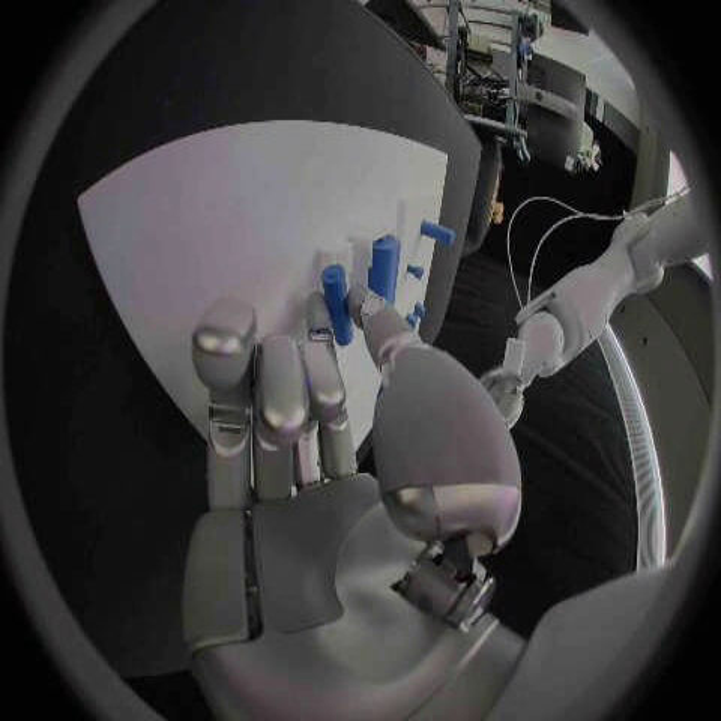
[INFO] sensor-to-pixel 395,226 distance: 18.3 centimeters.
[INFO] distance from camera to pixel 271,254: 10.2 centimeters.
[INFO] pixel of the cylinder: 385,266
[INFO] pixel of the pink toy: Not in view.
